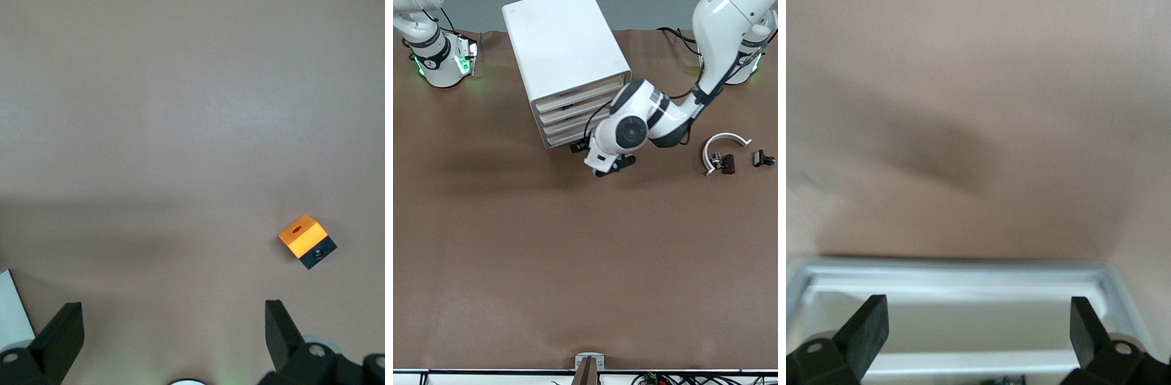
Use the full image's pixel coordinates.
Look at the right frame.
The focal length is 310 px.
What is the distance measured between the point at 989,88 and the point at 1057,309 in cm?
22.2

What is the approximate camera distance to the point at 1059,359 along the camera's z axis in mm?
221

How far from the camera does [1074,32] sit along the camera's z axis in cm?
17.2

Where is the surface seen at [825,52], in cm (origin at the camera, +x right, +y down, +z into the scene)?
(-8.6, -7.8, 18.0)

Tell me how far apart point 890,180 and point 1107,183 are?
165 millimetres

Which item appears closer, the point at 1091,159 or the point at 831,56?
the point at 831,56

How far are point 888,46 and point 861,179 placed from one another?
0.321 ft

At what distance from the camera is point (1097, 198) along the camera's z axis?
0.805 ft

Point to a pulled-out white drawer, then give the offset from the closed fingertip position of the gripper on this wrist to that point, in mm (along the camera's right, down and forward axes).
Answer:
[955,271], offset (-21, 6, 115)

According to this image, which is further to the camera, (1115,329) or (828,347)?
(1115,329)

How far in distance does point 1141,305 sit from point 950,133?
0.293 metres

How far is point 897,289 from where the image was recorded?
10.54 inches

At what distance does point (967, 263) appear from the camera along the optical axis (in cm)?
28.8

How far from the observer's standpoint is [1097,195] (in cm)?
24.4

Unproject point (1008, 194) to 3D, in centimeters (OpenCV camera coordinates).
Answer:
(2.4, 0.2, 24.3)

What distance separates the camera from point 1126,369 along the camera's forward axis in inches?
3.57

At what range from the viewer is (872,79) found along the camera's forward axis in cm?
18.9

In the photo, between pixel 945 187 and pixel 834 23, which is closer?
pixel 834 23
